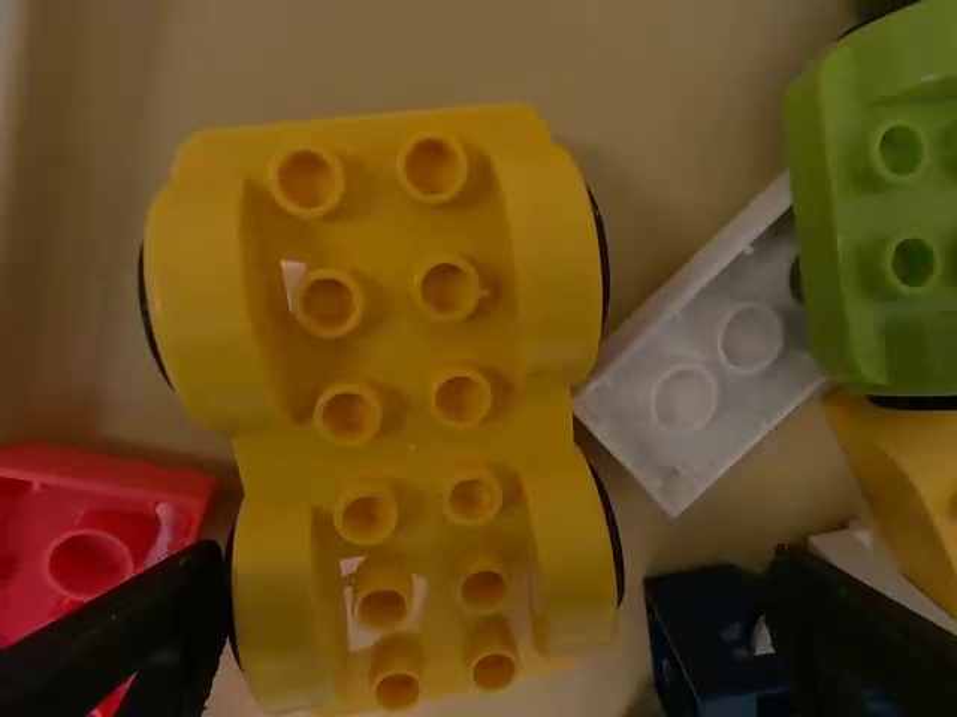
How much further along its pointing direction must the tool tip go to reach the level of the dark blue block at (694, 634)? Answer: 0.007 m
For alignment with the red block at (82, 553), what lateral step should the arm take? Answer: left 0.064 m
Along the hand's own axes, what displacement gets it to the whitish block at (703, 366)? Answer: right 0.036 m, up 0.028 m and forward 0.020 m
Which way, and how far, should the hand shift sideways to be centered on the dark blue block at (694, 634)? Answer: right 0.039 m
